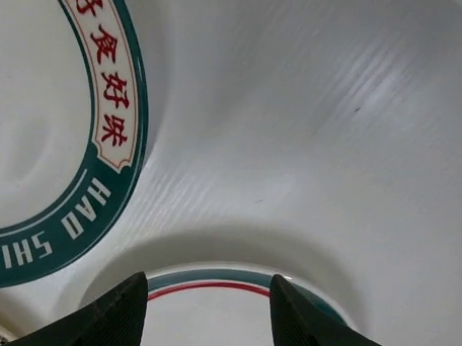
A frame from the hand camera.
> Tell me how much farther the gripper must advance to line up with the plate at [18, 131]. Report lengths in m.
0.072 metres
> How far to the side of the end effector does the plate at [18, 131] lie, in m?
0.090 metres left
